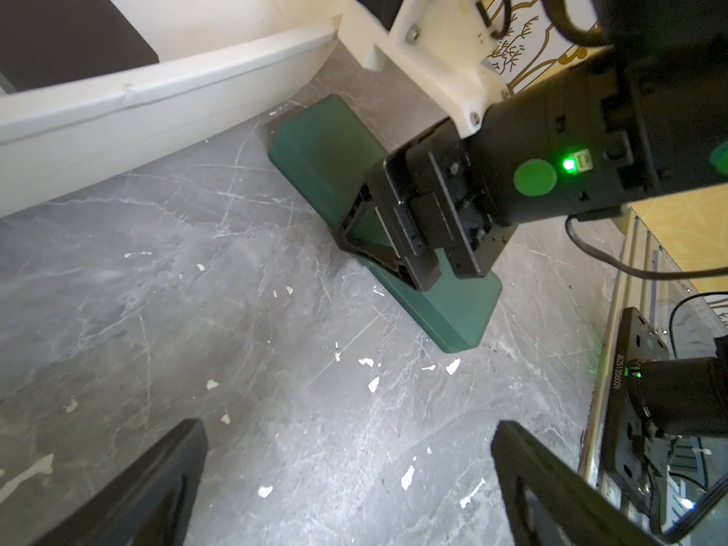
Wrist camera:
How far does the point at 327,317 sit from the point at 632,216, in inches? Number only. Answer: 23
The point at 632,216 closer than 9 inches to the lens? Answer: no
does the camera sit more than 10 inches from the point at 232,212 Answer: no
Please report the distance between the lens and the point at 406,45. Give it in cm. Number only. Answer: 14
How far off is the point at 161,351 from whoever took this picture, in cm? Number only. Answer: 15
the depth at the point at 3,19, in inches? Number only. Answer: 5
